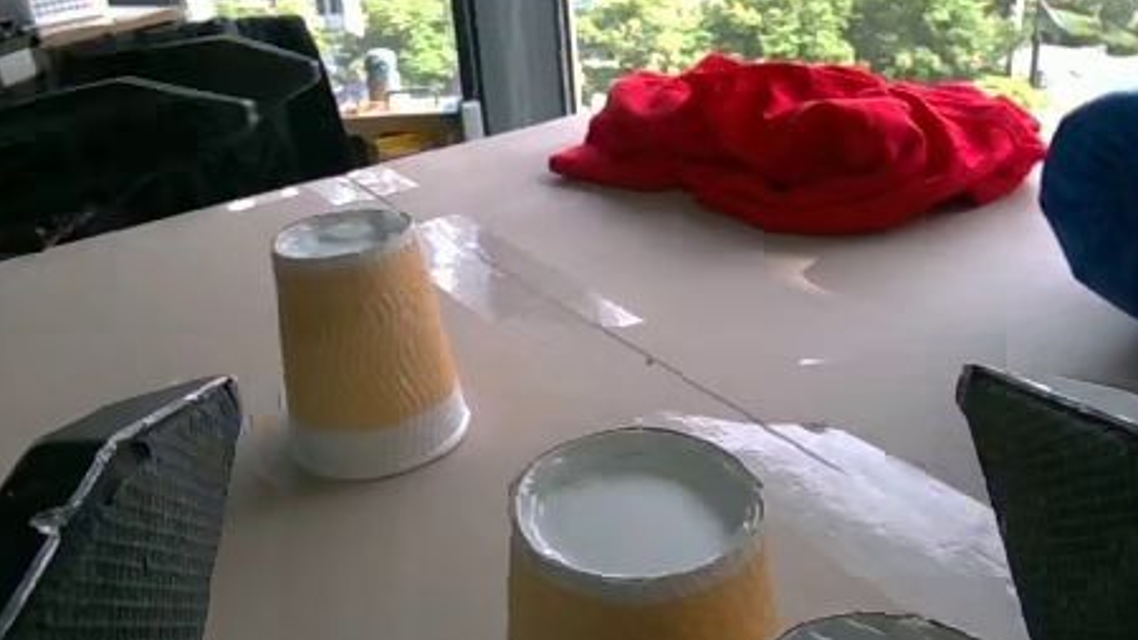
Prompt: How wide is the lone cup where the fingers would close on it in m? Round it. Tell me briefly.
Response: Approximately 0.06 meters.

Prompt: how far away is the lone cup from the camera in this shot
I need it in m. Round it. Tell me briefly.
Response: The lone cup sits about 0.36 meters away.

Prompt: Before I go further, how long is the lone cup in m? Round it. Tell me briefly.
Response: I'd put the lone cup at 0.10 meters.

